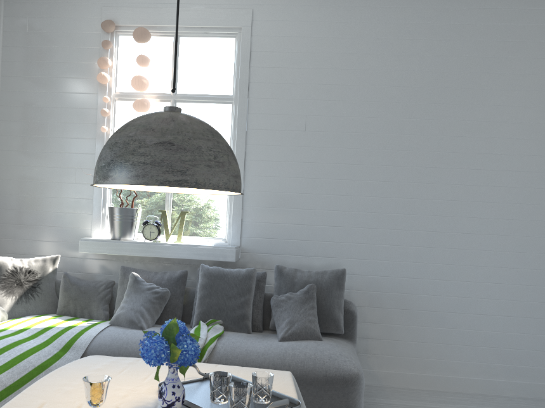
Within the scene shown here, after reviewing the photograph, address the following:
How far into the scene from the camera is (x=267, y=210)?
17.6 feet

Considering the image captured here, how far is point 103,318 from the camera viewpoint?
16.0ft

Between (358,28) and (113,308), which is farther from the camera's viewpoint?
(358,28)

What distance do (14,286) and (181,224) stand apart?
1567 mm

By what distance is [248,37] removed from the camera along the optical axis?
543 centimetres

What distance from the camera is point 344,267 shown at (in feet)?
17.4

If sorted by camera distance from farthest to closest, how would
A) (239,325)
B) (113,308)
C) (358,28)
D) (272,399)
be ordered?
1. (358,28)
2. (113,308)
3. (239,325)
4. (272,399)

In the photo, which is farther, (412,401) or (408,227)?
(408,227)

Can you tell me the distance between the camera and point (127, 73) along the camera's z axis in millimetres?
5592

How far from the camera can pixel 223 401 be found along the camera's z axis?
2.28 meters

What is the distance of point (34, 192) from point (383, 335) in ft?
12.1

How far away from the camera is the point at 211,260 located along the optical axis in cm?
511

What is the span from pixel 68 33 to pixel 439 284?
4.33m

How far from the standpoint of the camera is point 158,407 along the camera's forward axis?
2223 mm

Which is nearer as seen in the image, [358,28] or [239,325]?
[239,325]

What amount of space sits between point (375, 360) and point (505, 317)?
1249 mm

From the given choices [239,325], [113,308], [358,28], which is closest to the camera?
[239,325]

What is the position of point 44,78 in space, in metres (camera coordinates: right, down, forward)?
(-2.27, -1.24, 5.58)

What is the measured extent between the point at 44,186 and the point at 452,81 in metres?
4.05

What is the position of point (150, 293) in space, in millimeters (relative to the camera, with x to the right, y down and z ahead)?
(-1050, 764, 4767)

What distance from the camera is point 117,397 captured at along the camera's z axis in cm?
231

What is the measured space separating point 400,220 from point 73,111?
3.34 meters

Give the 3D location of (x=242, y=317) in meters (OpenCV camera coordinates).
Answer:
(-0.25, 0.95, 4.65)
